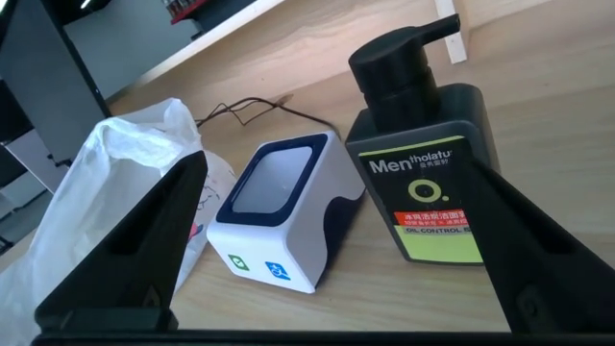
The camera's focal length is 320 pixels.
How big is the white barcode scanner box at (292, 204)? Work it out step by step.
Physical size ≈ 13.3 cm
Opposite edges: (250, 278), (334, 133)
Size in the image = √((334 − 250)² + (278 − 133)²) = 168 px
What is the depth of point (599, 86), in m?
0.242
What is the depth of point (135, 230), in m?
0.083
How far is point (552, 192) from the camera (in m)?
0.194
